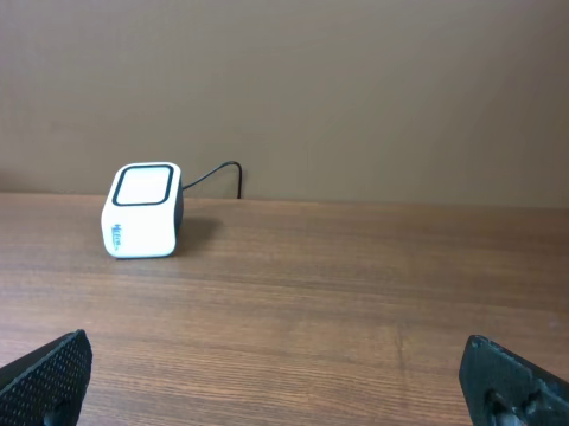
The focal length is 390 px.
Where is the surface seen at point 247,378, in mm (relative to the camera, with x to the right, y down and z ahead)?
(-31, 135, 314)

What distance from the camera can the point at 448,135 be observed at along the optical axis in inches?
22.27

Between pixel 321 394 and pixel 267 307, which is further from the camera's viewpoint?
pixel 267 307

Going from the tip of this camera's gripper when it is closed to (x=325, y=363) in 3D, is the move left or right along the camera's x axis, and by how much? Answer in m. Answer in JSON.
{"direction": "right", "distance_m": 0.037}

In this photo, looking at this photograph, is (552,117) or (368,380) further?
(552,117)

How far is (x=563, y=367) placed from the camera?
1.063 ft

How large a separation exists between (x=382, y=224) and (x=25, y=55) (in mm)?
597

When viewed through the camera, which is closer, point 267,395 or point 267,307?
point 267,395

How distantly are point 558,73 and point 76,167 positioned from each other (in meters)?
0.745

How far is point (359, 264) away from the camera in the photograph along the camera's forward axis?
464mm

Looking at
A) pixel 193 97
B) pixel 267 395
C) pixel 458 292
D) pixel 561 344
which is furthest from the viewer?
pixel 193 97

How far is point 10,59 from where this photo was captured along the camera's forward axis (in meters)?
0.581

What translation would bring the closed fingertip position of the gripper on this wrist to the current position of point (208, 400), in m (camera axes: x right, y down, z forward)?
(-0.057, 0.110, 0.200)

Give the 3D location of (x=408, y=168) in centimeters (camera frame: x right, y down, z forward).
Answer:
(19.0, -6.8, 59.4)

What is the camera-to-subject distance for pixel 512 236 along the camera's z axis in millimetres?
525

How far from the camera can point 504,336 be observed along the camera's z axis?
1.168 feet

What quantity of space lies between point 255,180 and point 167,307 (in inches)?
11.37

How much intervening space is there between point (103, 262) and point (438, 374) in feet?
1.284

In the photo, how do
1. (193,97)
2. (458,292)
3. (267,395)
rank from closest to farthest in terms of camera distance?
(267,395), (458,292), (193,97)

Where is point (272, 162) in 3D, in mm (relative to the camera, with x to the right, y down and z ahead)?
(-20, -80, 613)

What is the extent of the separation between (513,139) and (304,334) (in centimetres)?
43.1

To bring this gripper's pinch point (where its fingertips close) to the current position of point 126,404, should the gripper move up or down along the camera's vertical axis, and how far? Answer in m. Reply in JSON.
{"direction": "down", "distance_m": 0.113}

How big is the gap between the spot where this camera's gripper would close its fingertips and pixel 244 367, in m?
0.251

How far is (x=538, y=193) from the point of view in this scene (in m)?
0.591

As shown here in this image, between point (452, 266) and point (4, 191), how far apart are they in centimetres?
75.9

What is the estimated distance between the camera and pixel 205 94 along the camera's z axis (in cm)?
57.5

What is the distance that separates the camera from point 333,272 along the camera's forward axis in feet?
1.472
